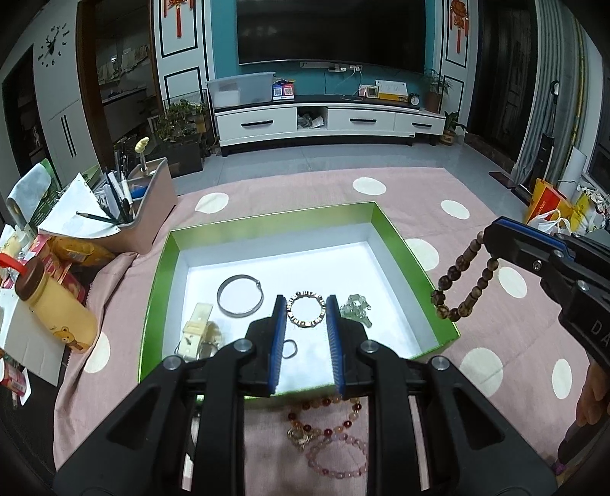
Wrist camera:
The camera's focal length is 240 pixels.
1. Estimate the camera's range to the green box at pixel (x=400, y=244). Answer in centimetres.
about 24.7 centimetres
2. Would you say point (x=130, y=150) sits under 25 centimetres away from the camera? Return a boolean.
false
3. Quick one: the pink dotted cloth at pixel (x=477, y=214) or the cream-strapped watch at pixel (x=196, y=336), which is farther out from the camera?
the pink dotted cloth
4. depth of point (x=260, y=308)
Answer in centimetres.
about 26.6 centimetres
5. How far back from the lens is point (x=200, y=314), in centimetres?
about 19.8 centimetres
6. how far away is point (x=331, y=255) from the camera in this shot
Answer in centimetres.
about 32.6 centimetres
